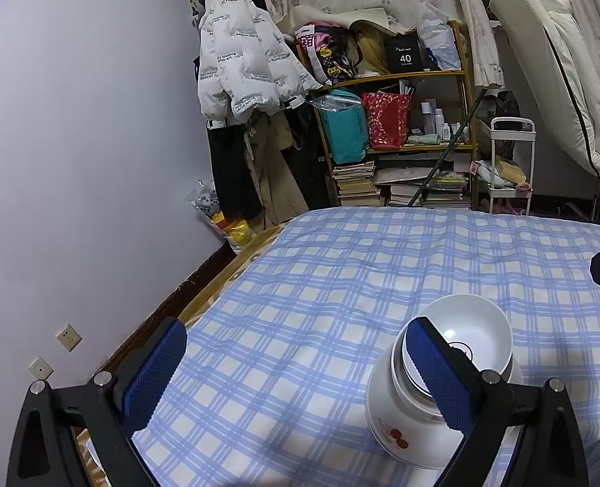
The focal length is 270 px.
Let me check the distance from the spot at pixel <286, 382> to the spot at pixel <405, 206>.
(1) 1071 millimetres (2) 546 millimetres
(1) 1071 millimetres
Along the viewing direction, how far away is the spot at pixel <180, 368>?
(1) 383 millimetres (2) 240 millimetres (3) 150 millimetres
(1) 383 millimetres
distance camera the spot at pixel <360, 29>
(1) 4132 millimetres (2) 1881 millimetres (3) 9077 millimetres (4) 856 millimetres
(4) 856 millimetres
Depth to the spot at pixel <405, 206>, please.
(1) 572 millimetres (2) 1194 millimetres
(2) 1194 millimetres
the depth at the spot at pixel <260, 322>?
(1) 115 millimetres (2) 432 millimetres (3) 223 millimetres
(2) 432 millimetres
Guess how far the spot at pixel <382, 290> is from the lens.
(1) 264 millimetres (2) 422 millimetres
(2) 422 millimetres
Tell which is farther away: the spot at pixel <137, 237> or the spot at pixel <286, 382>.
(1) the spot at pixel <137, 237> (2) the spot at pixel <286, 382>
(1) the spot at pixel <137, 237>
